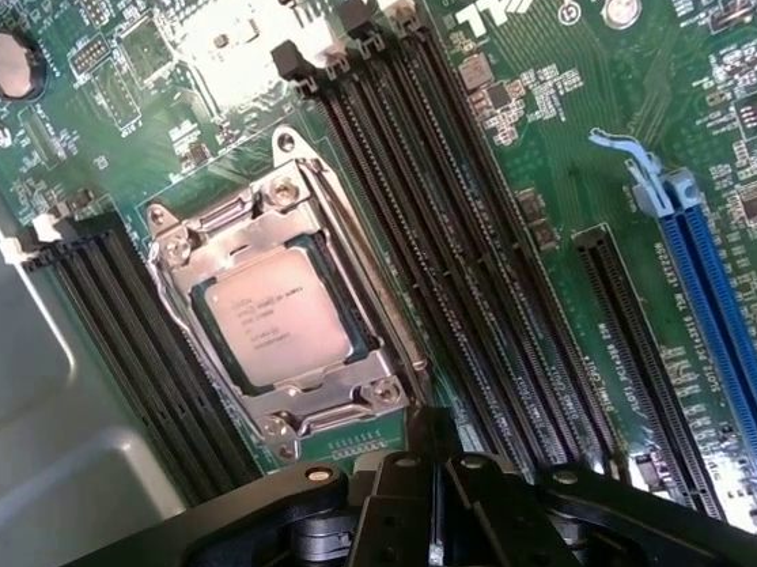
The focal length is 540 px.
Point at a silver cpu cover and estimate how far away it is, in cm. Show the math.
Location: (268, 279)
Opposite edges: (227, 198), (351, 421)
Apparent size = sqrt((351 - 227)**2 + (421 - 198)**2) = 255 px
Actual size ~ 8.1 cm
Distance from the camera = focal length * actual size / apparent size = 540 * 8.1 / 255 = 17.2 cm
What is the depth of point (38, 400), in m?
0.189
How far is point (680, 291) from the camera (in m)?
0.137
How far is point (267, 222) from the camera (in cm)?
15.9
